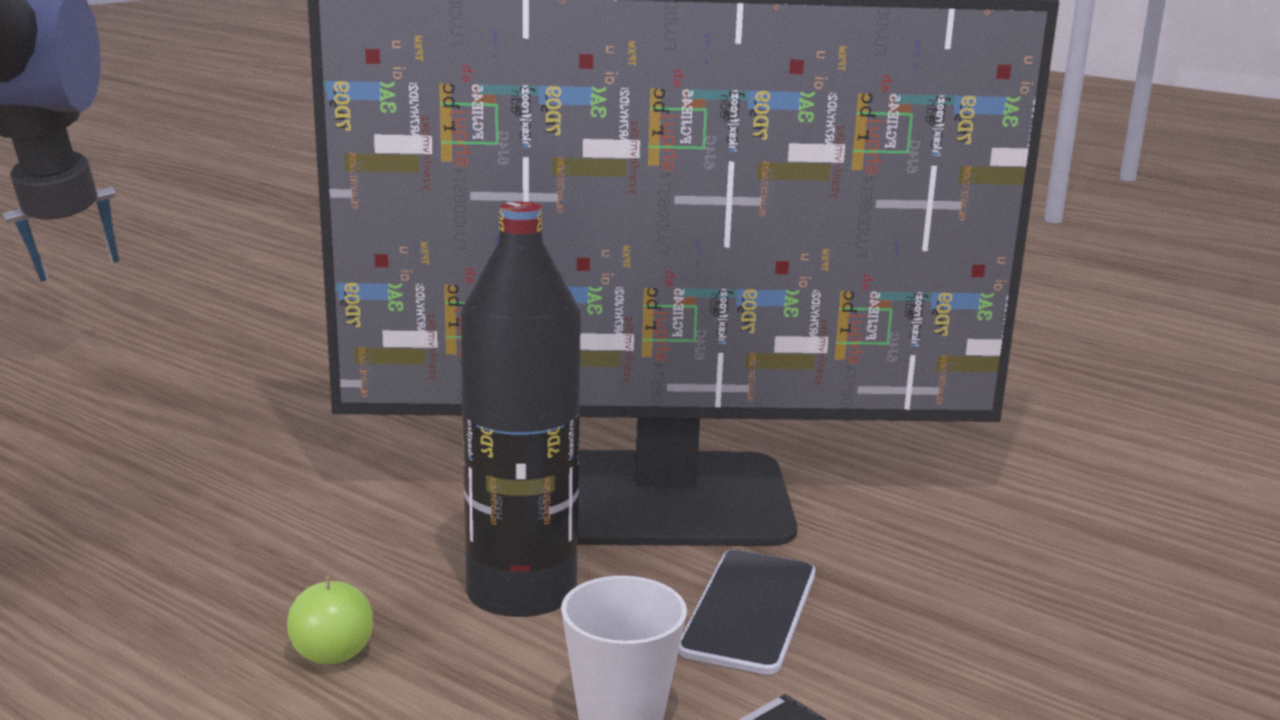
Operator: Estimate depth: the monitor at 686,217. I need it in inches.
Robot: 43.6
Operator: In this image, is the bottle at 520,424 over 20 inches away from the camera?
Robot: Yes.
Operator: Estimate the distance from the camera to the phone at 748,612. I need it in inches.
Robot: 40.2
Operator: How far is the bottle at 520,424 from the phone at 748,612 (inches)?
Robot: 9.1
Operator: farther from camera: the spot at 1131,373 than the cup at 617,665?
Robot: Yes.
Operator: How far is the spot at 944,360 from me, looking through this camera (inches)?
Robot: 45.9
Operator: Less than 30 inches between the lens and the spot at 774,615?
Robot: No.
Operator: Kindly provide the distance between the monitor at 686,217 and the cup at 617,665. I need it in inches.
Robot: 16.1
